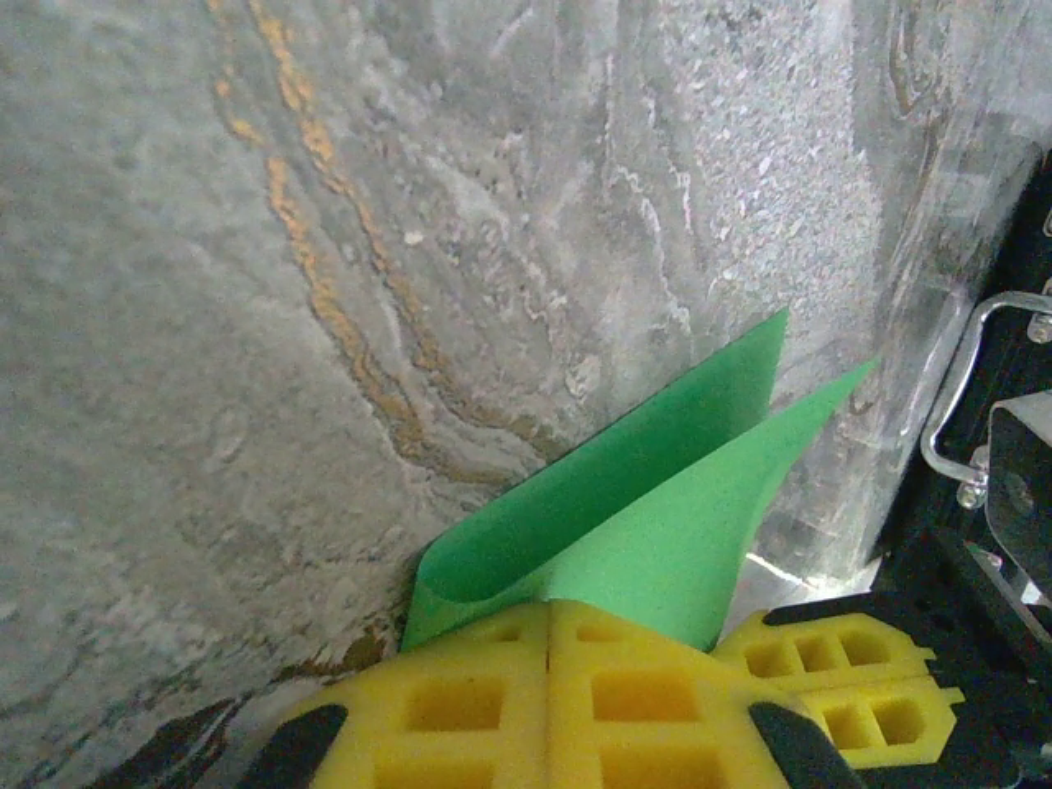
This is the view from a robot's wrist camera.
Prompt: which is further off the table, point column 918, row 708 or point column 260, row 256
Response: Point column 918, row 708

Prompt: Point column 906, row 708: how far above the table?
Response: Approximately 4.6 centimetres

